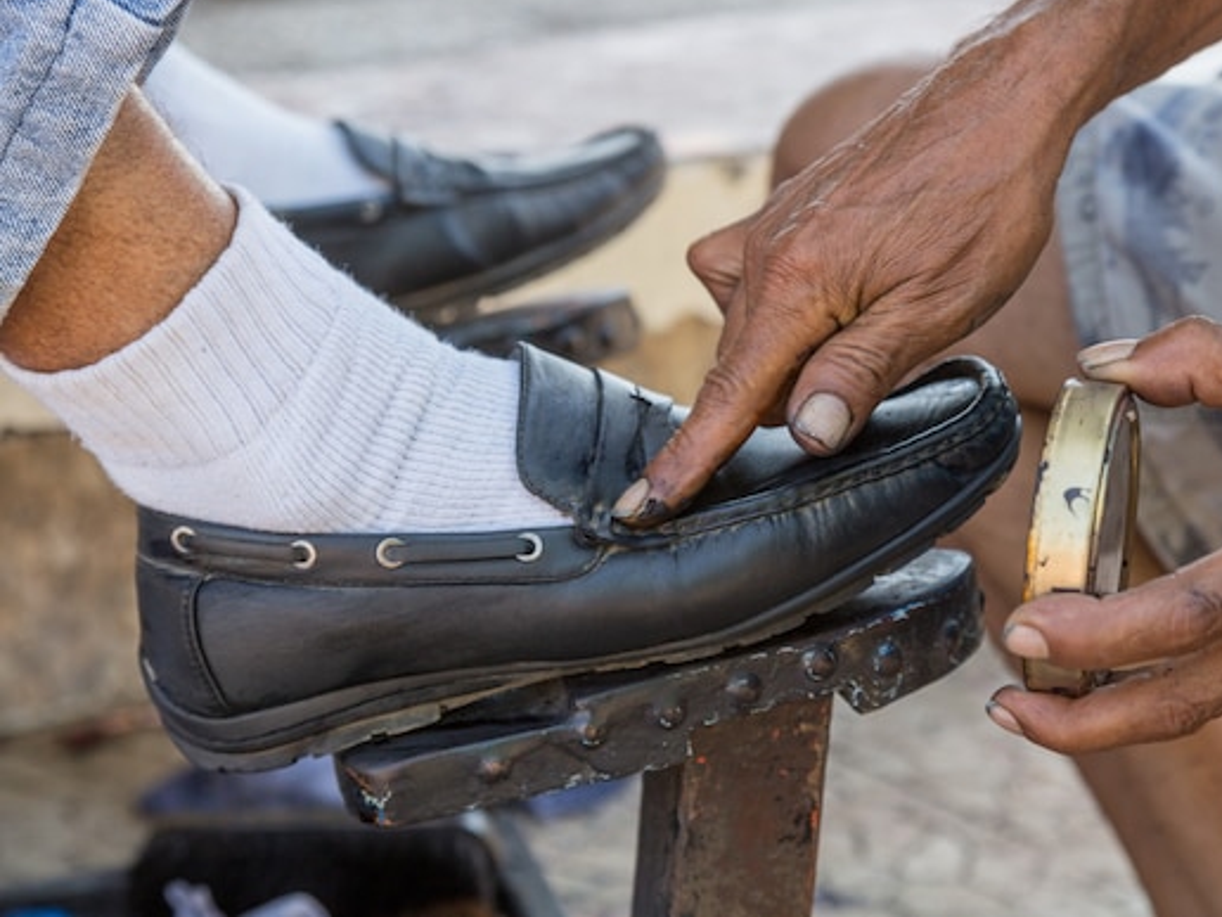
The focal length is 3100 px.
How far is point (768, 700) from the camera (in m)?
0.967
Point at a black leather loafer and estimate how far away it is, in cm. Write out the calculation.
Location: (550, 588)
Opposite edges: (145, 674), (1012, 446)
Size in pixels = sqrt((1012 - 145)**2 + (674 - 446)**2) = 896 px
Physical size ~ 28.0 cm
Depth = focal length * physical size / size in pixels = 3100 * 28.0 / 896 = 96.9 cm
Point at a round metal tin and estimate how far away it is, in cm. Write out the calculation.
Location: (1083, 510)
Opposite edges: (1057, 690), (1100, 382)
Size in pixels = sqrt((1100 - 1057)**2 + (690 - 382)**2) = 311 px
Physical size ~ 8.9 cm
Depth = focal length * physical size / size in pixels = 3100 * 8.9 / 311 = 88.7 cm
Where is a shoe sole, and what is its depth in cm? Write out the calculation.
Location: (472, 685)
Opposite edges: (188, 757), (1005, 472)
Size in pixels = sqrt((1005 - 188)**2 + (757 - 472)**2) = 865 px
Physical size ~ 27.2 cm
Depth = focal length * physical size / size in pixels = 3100 * 27.2 / 865 = 97.5 cm
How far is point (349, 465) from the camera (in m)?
0.986
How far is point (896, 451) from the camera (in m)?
0.978
